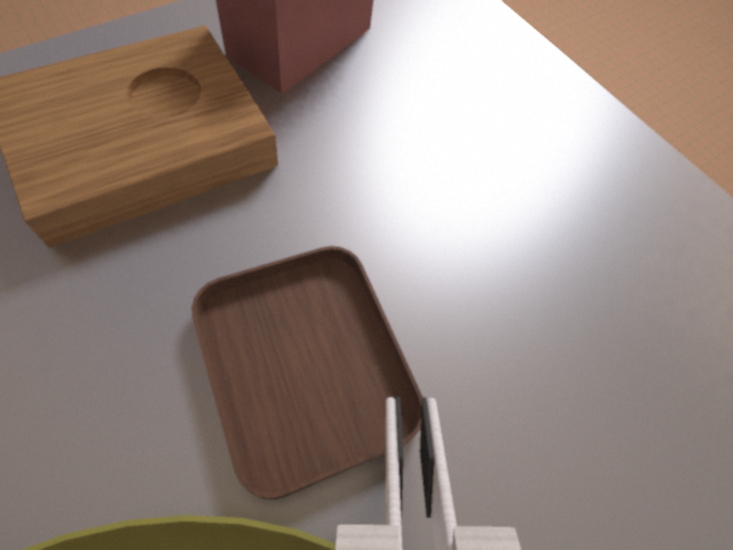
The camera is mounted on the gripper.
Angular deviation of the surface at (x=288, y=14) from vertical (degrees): 0
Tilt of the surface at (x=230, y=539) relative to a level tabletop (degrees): 49
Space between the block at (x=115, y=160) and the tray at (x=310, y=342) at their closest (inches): 2.0
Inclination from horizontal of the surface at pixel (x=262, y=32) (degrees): 90
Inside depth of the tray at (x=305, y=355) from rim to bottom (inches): 0.3
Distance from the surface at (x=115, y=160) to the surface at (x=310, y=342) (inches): 4.5
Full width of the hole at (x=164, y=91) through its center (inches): 1.3
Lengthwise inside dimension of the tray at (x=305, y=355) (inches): 3.3
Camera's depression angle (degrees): 62
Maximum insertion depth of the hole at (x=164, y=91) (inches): 0.2
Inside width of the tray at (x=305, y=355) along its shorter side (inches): 2.7
